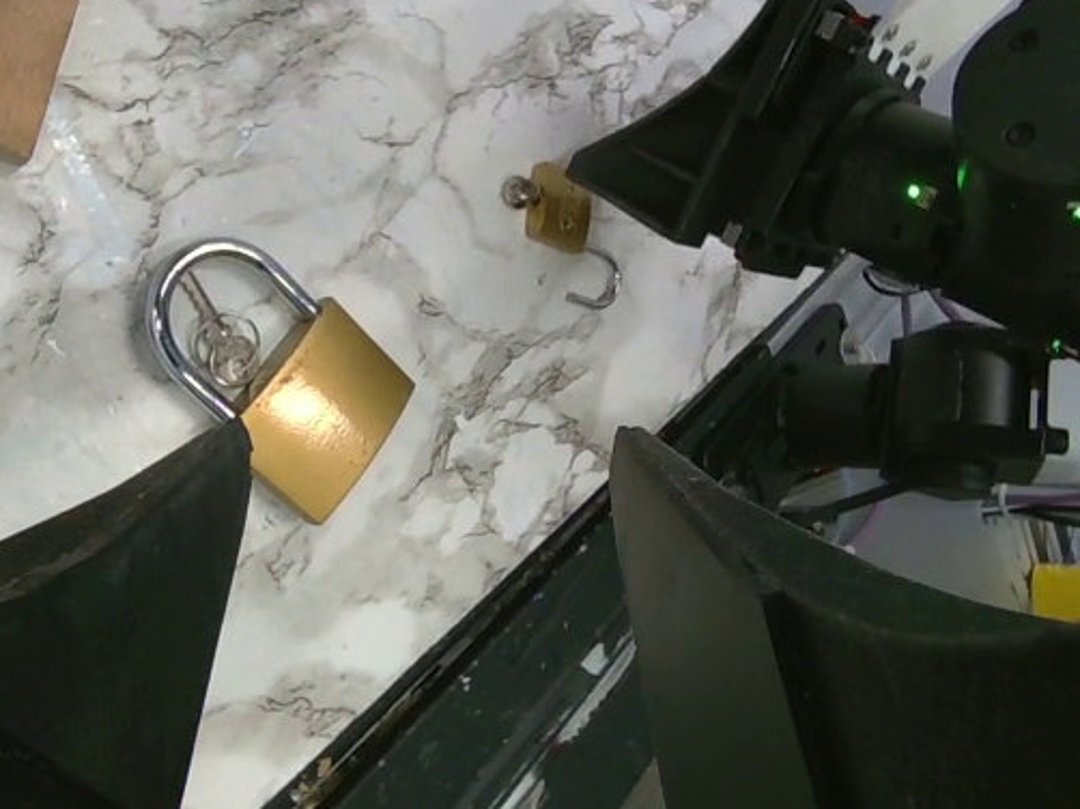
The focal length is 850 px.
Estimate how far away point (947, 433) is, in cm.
41.8
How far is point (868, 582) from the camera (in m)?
0.081
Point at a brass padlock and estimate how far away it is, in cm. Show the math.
Position in the image: (328, 394)
Edge pixels: (172, 256), (369, 463)
Apparent size = √((369 - 172)² + (463 - 256)²) = 286 px
True size ≈ 10.0 cm
Distance = focal length × true size / apparent size = 850 × 10.0 / 286 = 29.7 cm
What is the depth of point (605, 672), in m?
0.411
